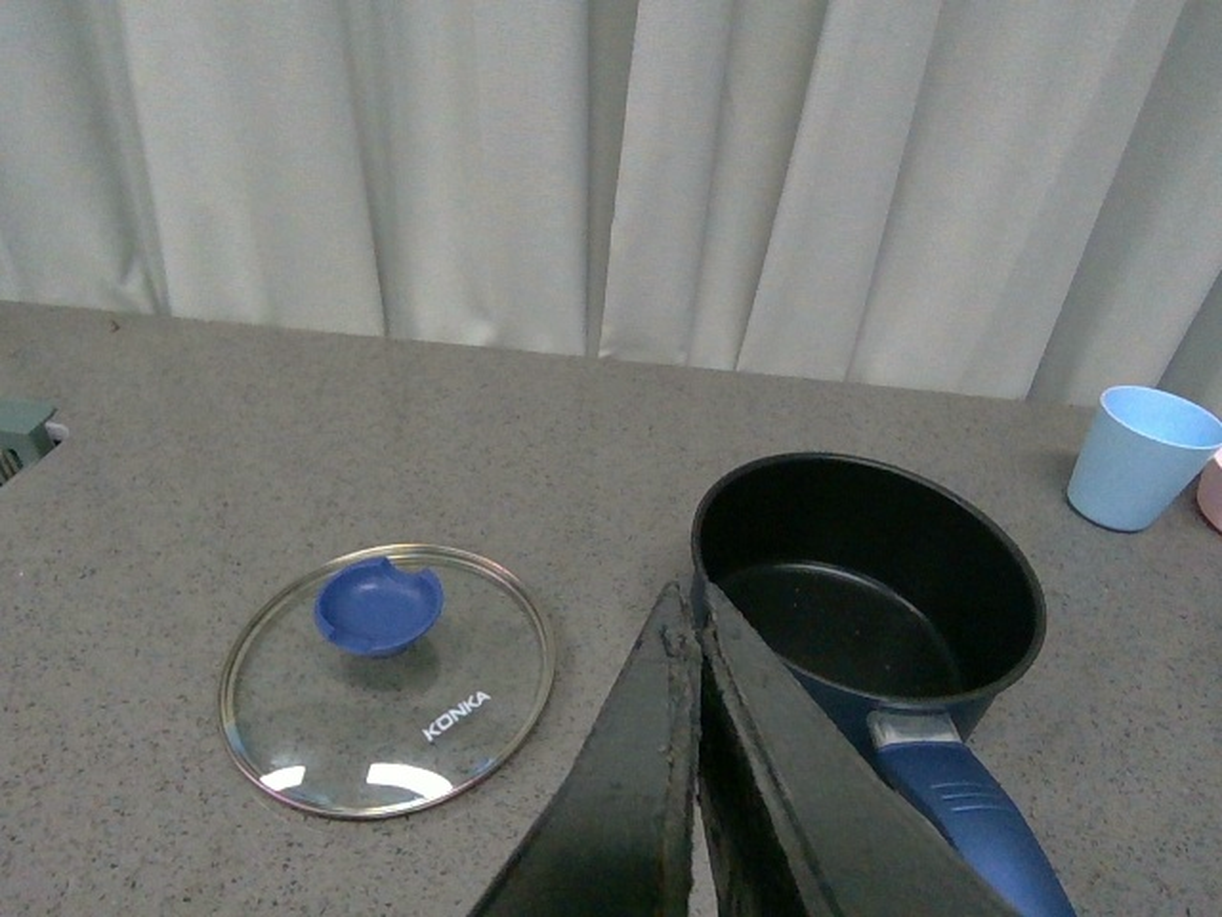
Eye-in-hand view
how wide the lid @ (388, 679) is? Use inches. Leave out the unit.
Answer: 6.6
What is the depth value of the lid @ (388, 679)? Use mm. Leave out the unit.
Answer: 396
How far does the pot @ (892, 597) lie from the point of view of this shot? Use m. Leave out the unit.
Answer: 0.458
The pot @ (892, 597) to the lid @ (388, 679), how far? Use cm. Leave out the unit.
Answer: 29.4
